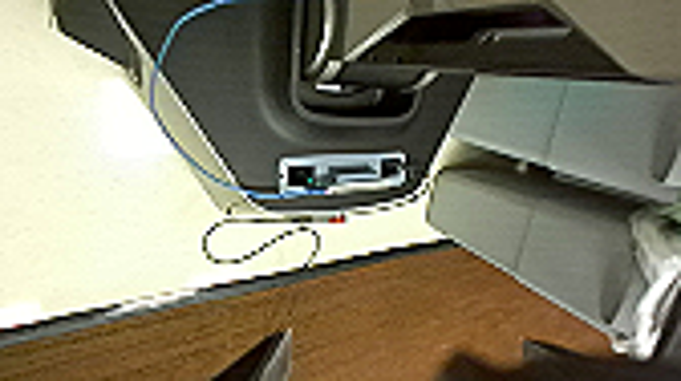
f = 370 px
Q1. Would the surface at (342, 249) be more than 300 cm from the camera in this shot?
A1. No

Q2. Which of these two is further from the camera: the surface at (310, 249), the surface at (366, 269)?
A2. The surface at (366, 269)

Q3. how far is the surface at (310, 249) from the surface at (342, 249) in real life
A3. 11.7 cm

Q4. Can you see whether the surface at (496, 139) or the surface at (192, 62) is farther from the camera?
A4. The surface at (496, 139)

